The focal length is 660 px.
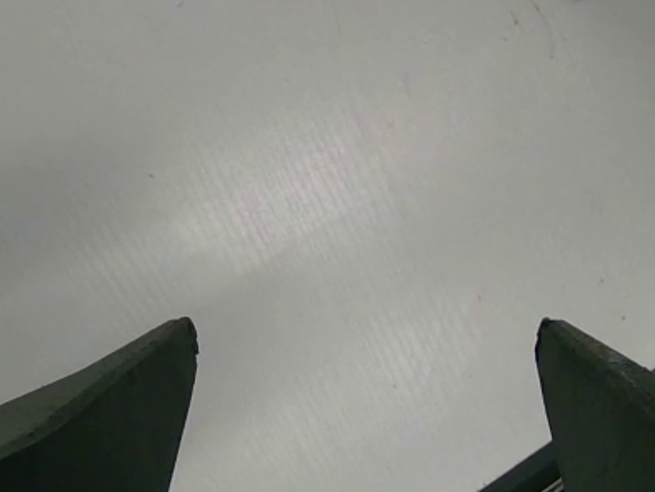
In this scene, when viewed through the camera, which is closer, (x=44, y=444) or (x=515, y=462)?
(x=44, y=444)

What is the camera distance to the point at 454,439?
36.4 centimetres

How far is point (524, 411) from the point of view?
376mm

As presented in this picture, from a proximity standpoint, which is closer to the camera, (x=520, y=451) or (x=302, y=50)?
(x=302, y=50)

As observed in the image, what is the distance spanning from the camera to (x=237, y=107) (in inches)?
12.90

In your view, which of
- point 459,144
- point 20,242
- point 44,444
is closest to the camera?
point 44,444

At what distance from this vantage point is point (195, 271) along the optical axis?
1.065ft

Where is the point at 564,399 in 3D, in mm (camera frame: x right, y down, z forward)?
(47, 30, 126)

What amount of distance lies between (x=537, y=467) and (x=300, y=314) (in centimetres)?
17.4

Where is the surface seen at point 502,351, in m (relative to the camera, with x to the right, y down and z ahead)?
(0.101, 0.061, 0.371)

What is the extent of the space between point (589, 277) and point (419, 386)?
0.411 feet

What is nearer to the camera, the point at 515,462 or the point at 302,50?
the point at 302,50

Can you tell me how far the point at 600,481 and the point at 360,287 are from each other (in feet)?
0.800

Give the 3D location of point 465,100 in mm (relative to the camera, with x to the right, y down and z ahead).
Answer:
(77, -80, 360)

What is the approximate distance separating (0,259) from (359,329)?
0.570ft

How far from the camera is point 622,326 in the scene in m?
0.393

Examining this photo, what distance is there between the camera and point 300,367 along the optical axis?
34.0cm

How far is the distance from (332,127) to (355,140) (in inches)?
0.56

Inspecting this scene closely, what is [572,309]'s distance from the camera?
15.07 inches

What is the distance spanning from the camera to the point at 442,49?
14.00 inches

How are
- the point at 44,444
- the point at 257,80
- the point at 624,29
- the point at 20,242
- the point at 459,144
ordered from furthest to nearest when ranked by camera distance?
the point at 624,29 > the point at 459,144 > the point at 257,80 > the point at 20,242 > the point at 44,444

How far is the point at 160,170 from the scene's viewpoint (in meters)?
0.319

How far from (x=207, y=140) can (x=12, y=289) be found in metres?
0.112
